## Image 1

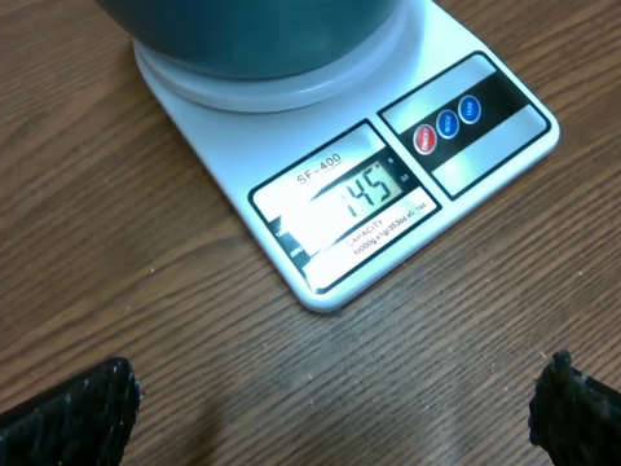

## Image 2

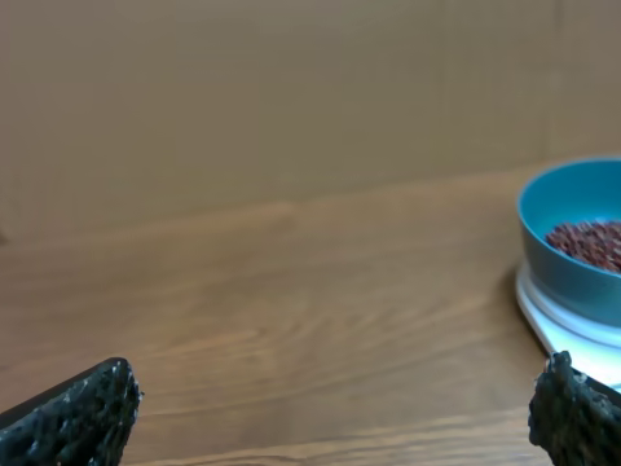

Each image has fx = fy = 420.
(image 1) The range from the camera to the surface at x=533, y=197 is 0.195 m.
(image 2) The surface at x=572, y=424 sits 0.078 m from the camera.
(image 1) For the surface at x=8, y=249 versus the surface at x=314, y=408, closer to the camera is the surface at x=314, y=408.
